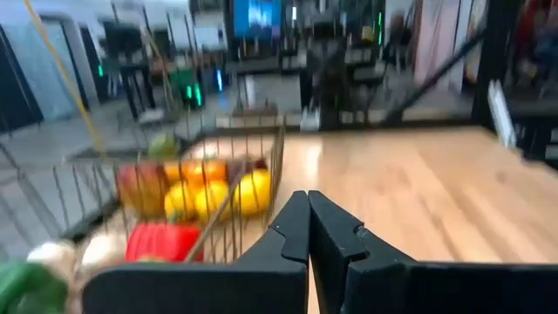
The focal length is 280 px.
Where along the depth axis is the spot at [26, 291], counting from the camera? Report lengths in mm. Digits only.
238
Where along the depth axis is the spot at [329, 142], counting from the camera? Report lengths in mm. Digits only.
610
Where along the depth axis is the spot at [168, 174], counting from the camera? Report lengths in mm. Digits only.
408
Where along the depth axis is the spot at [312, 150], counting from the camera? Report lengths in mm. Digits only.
580
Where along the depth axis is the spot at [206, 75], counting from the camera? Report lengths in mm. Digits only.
3236
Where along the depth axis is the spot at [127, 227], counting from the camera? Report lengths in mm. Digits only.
396
